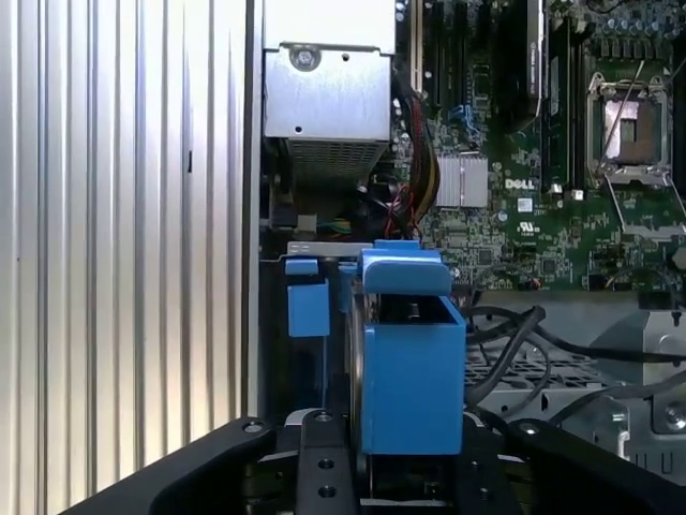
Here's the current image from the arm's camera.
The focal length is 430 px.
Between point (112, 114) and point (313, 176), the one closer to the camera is point (313, 176).
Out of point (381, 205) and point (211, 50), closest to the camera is point (381, 205).
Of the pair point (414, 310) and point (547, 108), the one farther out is point (547, 108).
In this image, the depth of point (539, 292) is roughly 0.379 meters.
